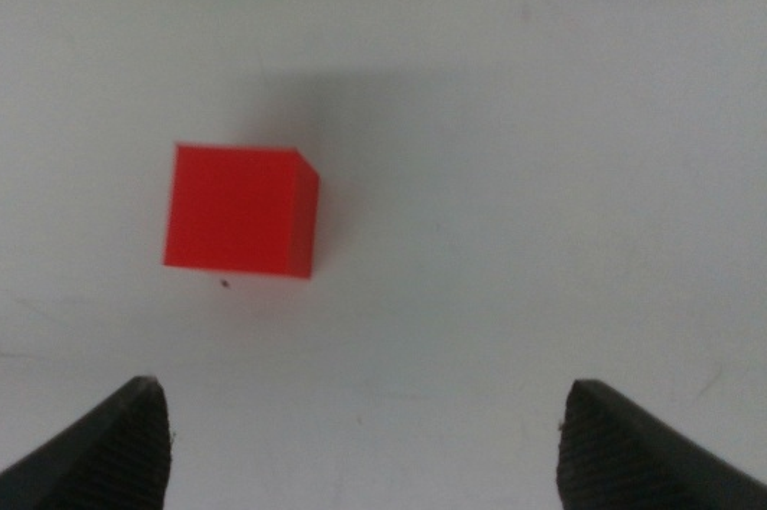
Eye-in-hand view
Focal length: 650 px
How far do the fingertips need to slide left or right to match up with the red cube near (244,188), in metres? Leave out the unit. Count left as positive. 0.041
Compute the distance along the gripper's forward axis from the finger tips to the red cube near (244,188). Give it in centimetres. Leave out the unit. 14.7
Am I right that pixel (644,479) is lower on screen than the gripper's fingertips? yes
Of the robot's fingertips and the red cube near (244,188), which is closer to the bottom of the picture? the robot's fingertips
